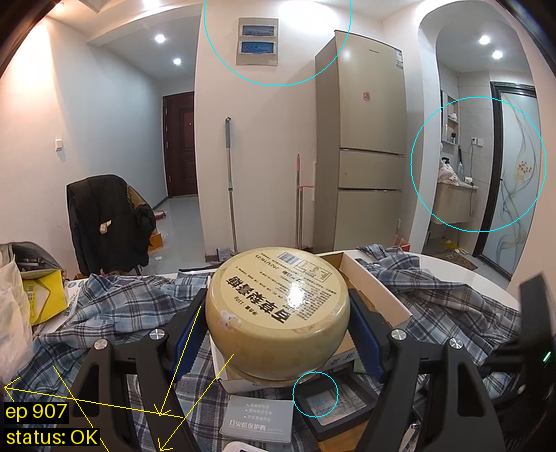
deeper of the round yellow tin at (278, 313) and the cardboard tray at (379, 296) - the cardboard tray
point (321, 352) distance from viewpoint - 8 cm
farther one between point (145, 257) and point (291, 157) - point (291, 157)
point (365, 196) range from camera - 129 cm
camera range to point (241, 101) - 138 cm
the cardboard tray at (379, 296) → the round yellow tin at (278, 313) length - 26 cm
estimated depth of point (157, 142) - 329 cm
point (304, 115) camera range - 148 cm
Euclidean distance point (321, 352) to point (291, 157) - 165 cm
